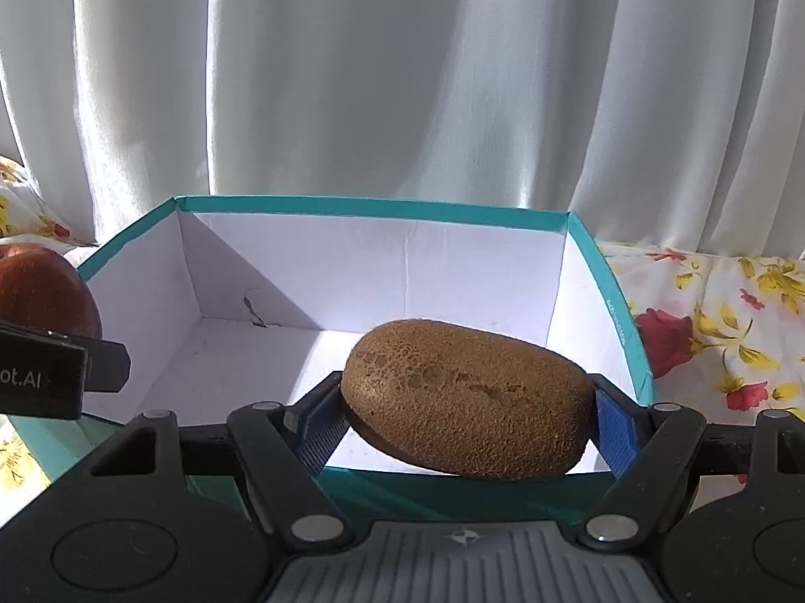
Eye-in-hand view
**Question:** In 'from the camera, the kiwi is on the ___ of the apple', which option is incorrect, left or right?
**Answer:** left

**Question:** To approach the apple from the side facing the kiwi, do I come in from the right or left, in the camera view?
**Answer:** right

